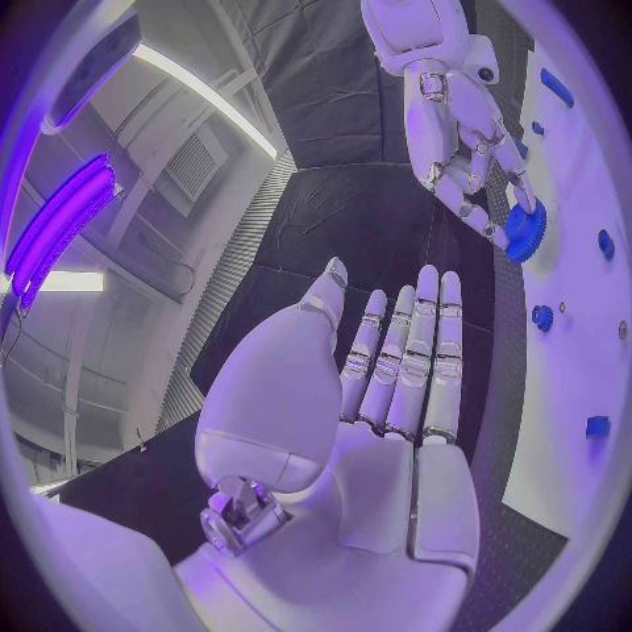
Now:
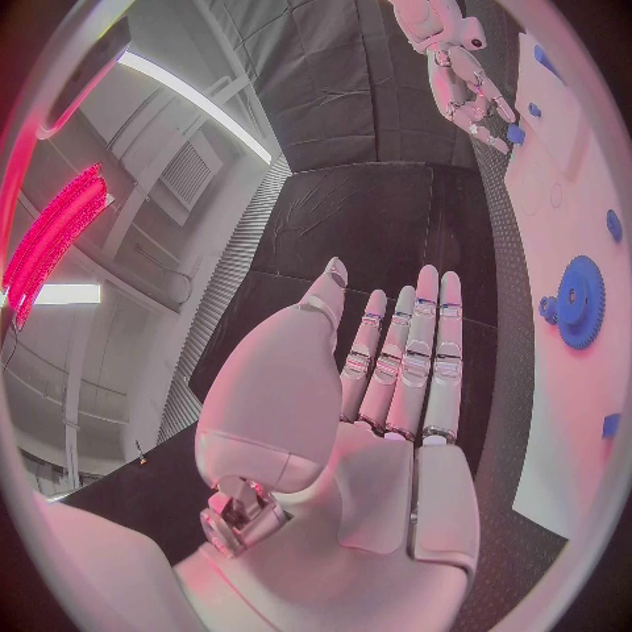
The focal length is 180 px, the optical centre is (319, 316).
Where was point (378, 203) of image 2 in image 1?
[382, 204]
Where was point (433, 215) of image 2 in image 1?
[437, 218]
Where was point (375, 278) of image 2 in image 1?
[376, 278]
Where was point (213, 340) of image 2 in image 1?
[215, 332]
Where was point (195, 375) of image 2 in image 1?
[196, 366]
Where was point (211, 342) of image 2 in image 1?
[213, 334]
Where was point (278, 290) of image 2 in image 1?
[281, 285]
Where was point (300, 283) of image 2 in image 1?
[303, 280]
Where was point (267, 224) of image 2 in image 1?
[272, 219]
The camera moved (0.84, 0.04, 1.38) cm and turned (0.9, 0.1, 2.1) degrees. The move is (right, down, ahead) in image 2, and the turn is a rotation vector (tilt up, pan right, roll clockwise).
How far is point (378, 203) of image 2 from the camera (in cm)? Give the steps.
In image 1: (382, 204)
Lens distortion: too large to triangulate
Estimated depth ≈ 91.7 cm
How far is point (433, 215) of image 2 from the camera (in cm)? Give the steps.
In image 1: (437, 218)
Lens distortion: too large to triangulate
Estimated depth ≈ 75.6 cm
